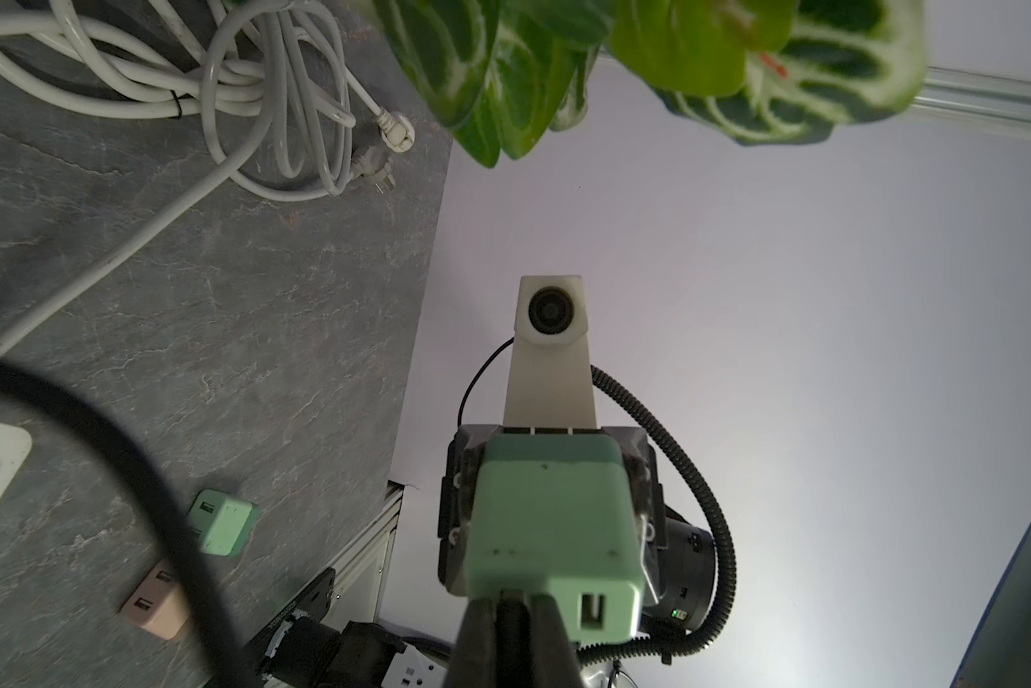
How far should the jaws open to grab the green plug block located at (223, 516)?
Somewhere near 4.8 cm.

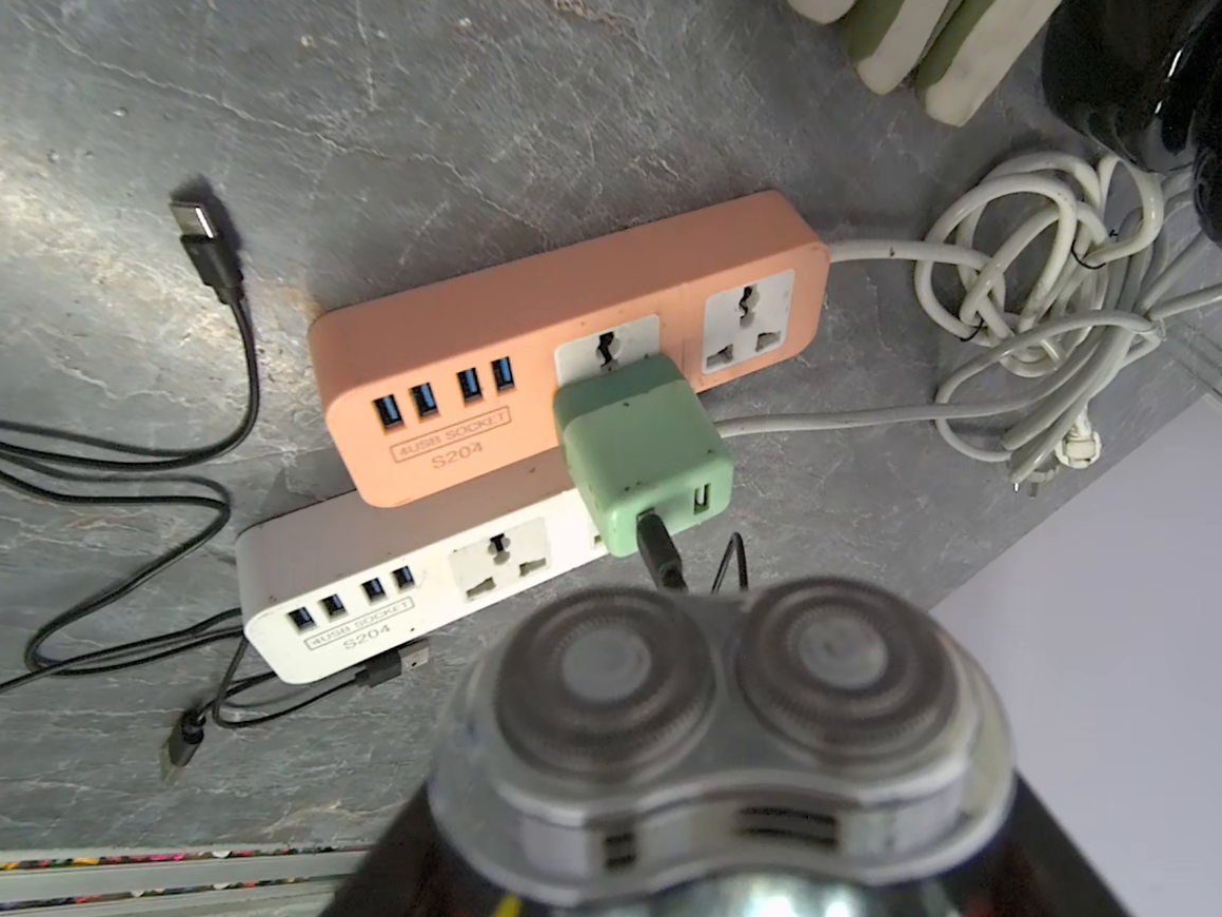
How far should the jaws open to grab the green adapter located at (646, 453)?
Somewhere near 4.2 cm.

